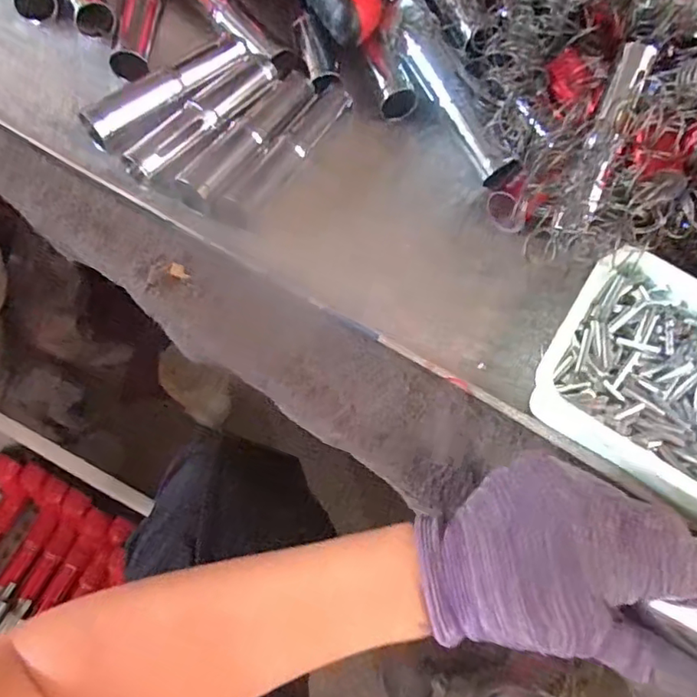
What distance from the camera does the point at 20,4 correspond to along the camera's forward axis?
0.427m

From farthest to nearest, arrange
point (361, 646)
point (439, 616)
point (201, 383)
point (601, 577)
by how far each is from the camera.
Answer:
point (201, 383) → point (361, 646) → point (439, 616) → point (601, 577)

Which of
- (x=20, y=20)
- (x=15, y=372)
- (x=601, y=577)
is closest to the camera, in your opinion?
(x=601, y=577)

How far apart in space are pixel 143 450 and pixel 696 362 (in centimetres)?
74.3

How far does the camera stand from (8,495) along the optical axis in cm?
79.3

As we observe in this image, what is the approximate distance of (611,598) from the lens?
0.230 m

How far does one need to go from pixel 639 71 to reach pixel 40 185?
1.302 ft

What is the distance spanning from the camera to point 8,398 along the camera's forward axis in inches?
32.41

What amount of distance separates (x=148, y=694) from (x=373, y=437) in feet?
0.548

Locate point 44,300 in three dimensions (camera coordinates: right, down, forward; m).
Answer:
(-0.440, -0.069, 0.835)

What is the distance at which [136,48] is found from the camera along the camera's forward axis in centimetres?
41.2

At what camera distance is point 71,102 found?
0.414 m

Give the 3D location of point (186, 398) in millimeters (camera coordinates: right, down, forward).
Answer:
(-204, 63, 726)

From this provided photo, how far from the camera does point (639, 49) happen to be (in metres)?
0.370

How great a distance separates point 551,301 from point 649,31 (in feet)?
0.620

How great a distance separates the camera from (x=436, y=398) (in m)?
0.345

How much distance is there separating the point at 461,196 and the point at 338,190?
0.286ft

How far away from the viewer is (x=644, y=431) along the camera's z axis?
32.9 cm

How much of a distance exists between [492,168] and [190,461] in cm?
32.0

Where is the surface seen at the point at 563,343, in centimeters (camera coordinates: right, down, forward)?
(12.0, -0.3, 32.2)

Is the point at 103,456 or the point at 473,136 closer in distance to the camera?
the point at 473,136

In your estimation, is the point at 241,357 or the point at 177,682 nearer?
the point at 177,682

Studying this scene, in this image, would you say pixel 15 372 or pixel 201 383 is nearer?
pixel 201 383
